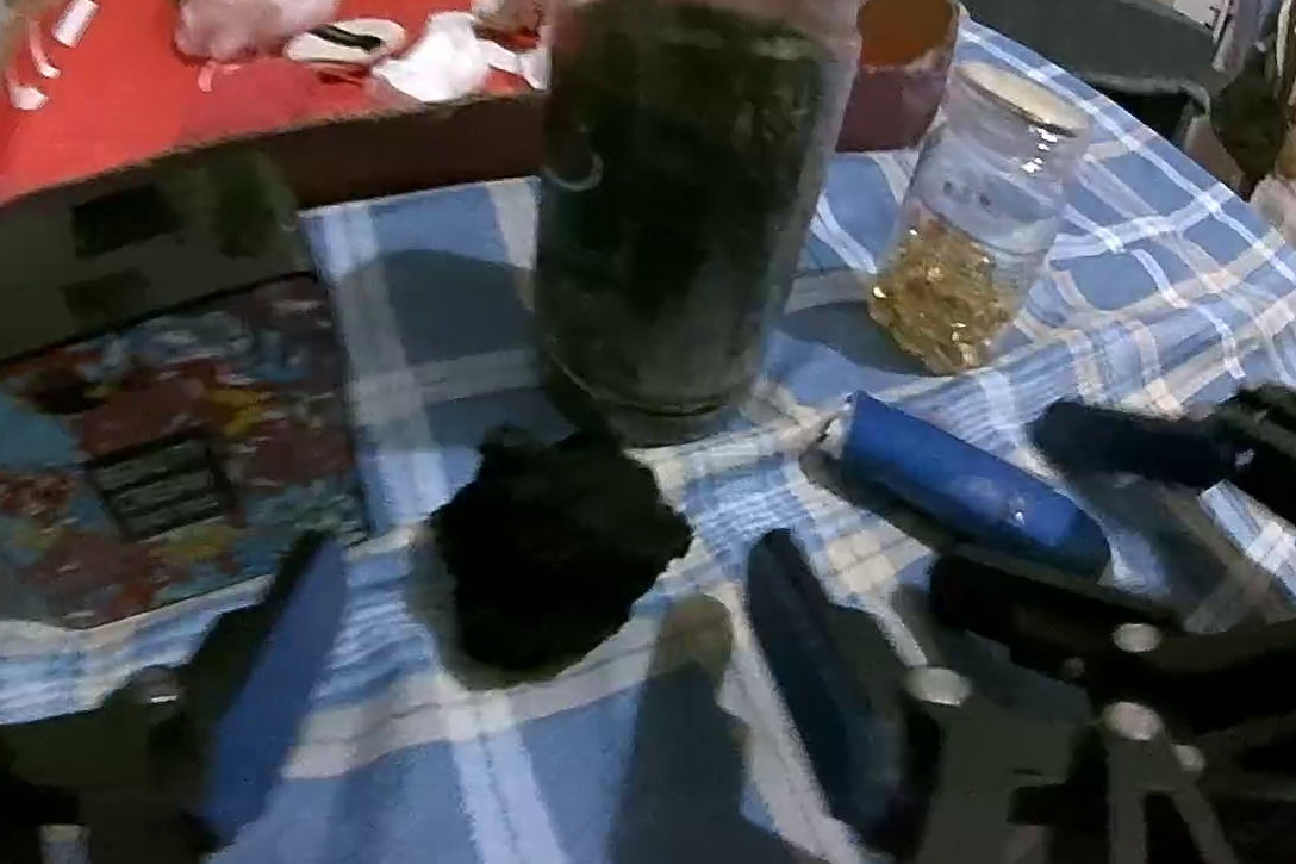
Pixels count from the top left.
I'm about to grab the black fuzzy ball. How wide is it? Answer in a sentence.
The real-world width of the black fuzzy ball is close to 4.2cm.

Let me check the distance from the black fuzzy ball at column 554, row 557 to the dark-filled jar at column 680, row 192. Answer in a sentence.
In the real scene, the black fuzzy ball and the dark-filled jar are separated by 6.2cm, point to point.

